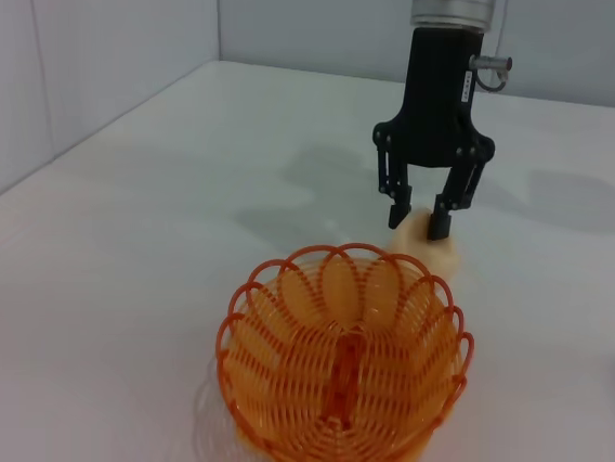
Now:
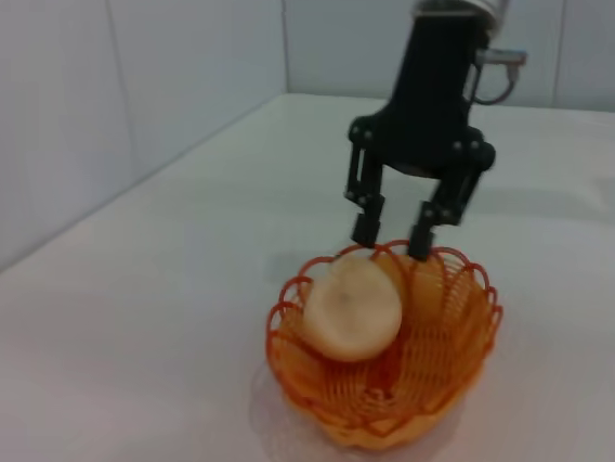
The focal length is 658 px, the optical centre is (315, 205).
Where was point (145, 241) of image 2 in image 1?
[67, 229]
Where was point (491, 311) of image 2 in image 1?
[457, 336]
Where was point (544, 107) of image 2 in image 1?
[481, 92]
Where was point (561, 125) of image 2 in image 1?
[499, 112]
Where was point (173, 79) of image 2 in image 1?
[98, 43]
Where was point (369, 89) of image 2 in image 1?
[310, 59]
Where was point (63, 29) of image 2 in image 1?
out of view
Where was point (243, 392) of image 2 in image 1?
[184, 414]
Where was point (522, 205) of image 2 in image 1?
hidden
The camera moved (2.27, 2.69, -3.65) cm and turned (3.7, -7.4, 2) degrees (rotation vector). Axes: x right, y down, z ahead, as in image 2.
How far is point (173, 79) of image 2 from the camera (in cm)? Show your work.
Same point in image 1: (98, 43)
Lens distortion: small
With the camera's turn undone = (98, 43) rotated by (-3.7, 7.4, -2) degrees = (187, 98)
Shift in y = 98 - 79 = 19 px
Pixels from centre = 98 - 205 = -107 px
Depth = (focal length * move down - pixels from centre * move ahead) / shift = (658 * 2.69 - (-107) * (-3.65)) / 19 = (1770.02 - 390.55) / 19 = 1379.47 / 19 = 72.6 cm
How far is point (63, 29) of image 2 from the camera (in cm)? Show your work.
Same point in image 1: out of view, so can't triangulate
Depth ≈ 56.7 cm
